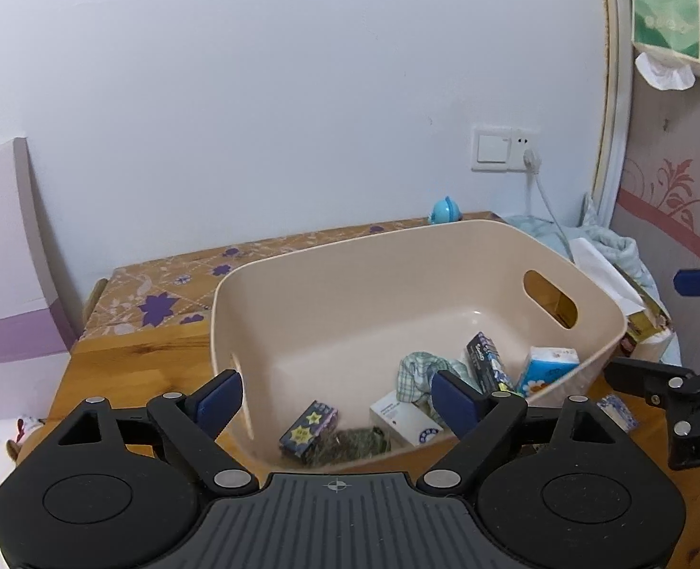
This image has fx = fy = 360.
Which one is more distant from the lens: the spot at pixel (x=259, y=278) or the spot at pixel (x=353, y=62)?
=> The spot at pixel (x=353, y=62).
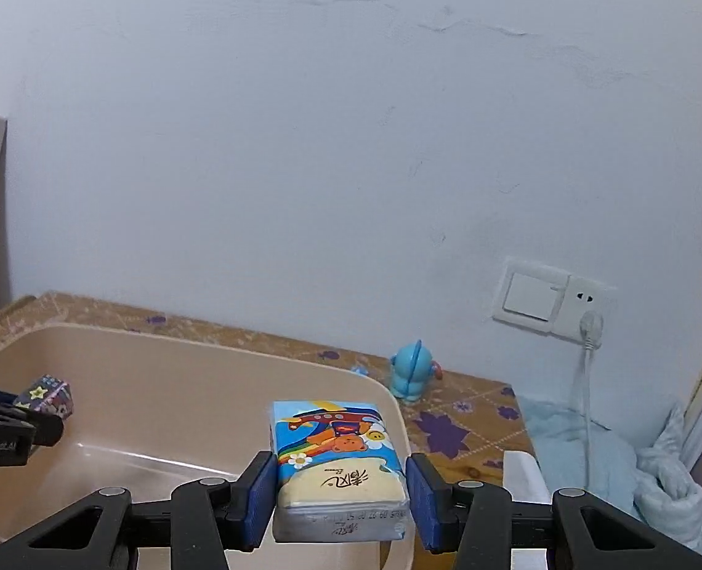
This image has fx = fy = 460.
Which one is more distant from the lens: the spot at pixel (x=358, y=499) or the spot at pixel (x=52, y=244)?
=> The spot at pixel (x=52, y=244).
